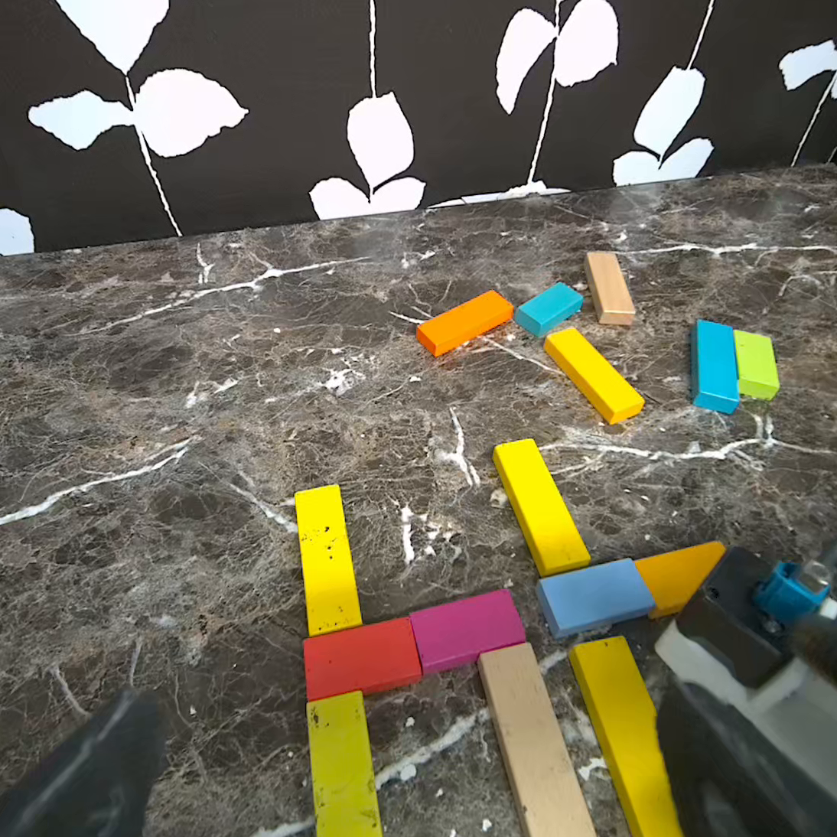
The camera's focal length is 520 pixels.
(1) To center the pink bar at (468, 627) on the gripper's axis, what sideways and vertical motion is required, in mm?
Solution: right by 37 mm, down by 138 mm
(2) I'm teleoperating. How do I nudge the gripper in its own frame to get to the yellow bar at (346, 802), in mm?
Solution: left by 25 mm, down by 164 mm, forward by 72 mm
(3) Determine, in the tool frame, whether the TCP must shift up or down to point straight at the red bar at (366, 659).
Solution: down
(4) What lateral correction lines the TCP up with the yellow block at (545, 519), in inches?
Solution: right by 3.6 in
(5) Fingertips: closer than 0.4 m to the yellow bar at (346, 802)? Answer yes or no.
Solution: yes
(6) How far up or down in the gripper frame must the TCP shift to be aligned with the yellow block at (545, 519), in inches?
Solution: down by 4.6 in
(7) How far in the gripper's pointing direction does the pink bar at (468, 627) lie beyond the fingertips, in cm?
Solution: 14.1 cm
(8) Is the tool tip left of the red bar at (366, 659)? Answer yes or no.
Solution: no
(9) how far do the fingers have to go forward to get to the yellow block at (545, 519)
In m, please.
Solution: 0.202 m
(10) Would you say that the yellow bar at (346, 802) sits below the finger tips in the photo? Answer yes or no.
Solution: yes
